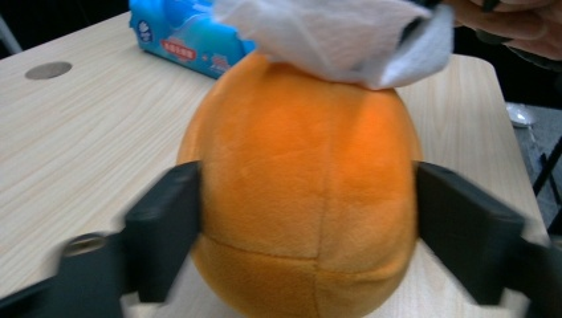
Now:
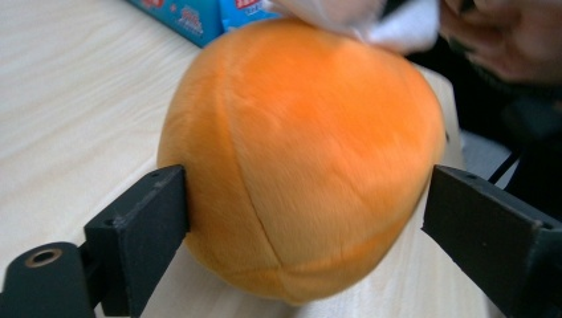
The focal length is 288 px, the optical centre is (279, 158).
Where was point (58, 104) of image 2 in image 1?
[128, 160]
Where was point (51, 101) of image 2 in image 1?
[122, 159]
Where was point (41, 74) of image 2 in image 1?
[112, 139]
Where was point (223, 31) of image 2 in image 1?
hidden
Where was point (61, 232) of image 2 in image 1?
hidden
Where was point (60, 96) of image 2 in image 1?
[128, 153]
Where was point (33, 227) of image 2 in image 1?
hidden
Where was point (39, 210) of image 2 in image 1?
hidden
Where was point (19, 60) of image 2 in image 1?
[95, 130]
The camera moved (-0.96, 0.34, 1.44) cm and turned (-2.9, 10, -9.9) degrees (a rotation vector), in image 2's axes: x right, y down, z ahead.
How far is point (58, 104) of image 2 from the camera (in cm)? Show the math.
In image 1: (128, 160)
Lens distortion: small
Corrected for the turn = (128, 160) rotated by (2.9, -10, 9.9) degrees = (60, 111)
Shift in y = 111 − 104 = 7 px, too small to triangulate
Depth ≈ 19.4 cm
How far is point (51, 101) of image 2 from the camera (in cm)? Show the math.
In image 1: (122, 159)
Lens distortion: small
Corrected for the turn = (122, 159) rotated by (2.9, -10, 9.9) degrees = (52, 108)
Shift in y = 108 − 101 = 7 px, too small to triangulate
Depth ≈ 19.4 cm
